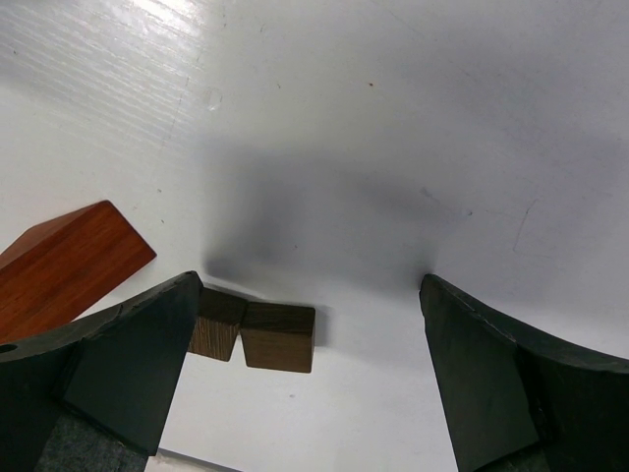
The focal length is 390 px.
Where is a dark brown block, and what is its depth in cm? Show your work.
Position in the image: (276, 331)
Edge pixels: (241, 333), (312, 340)
Apparent span = sqrt((312 - 241)**2 + (340 - 333)**2) = 71 px
Actual span ~ 2.9 cm
Depth = focal length * actual span / apparent span = 390 * 2.9 / 71 = 15.9 cm
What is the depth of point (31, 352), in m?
0.072
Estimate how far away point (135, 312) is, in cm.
10.1
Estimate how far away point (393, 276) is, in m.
0.149
